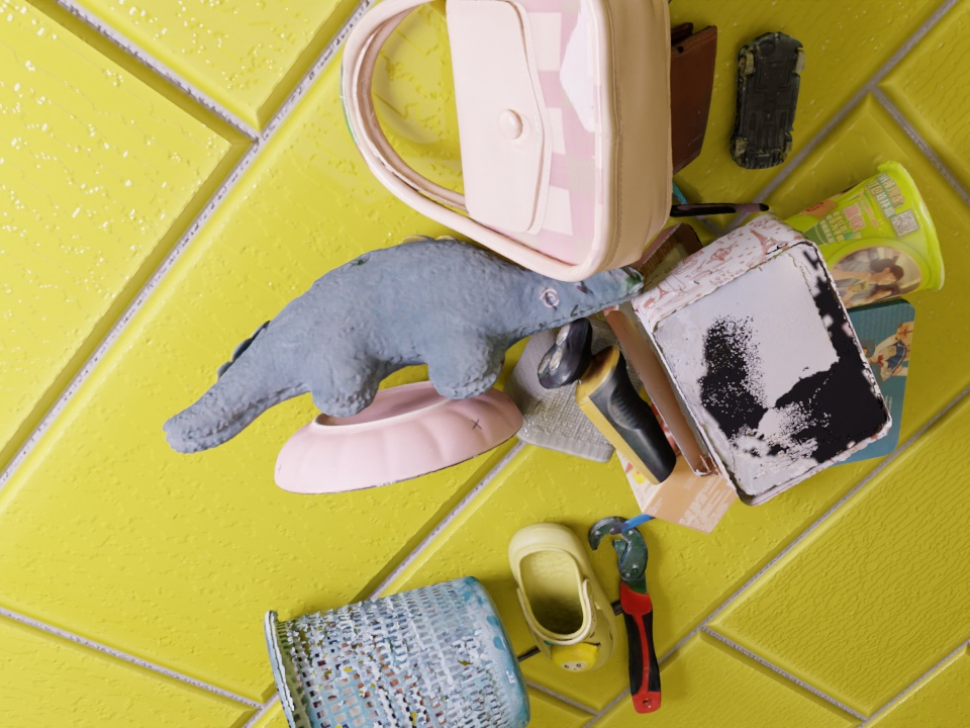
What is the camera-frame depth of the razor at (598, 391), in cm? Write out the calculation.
Edges: (547, 350), (676, 460)
True size across the line of sight ~ 13.2 cm
Apparent size = sqrt((676 - 547)**2 + (460 - 350)**2) = 170 px
Focal length ~ 930 px
Distance = focal length * true size / apparent size = 930 * 13.2 / 170 = 72.2 cm
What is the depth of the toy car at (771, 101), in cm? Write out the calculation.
Edges: (774, 32), (761, 169)
True size across the line of sight ~ 10.6 cm
Apparent size = sqrt((774 - 761)**2 + (169 - 32)**2) = 138 px
Distance = focal length * true size / apparent size = 930 * 10.6 / 138 = 71.4 cm
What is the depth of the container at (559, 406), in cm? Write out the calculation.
Edges: (593, 317), (593, 461)
True size across the line of sight ~ 12.0 cm
Apparent size = 461 - 317 = 144 px
Distance = focal length * true size / apparent size = 930 * 12.0 / 144 = 77.5 cm
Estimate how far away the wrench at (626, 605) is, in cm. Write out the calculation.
Edges: (607, 516), (660, 707)
True size across the line of sight ~ 20.9 cm
Apparent size = sqrt((660 - 607)**2 + (707 - 516)**2) = 198 px
Distance = focal length * true size / apparent size = 930 * 20.9 / 198 = 98.2 cm
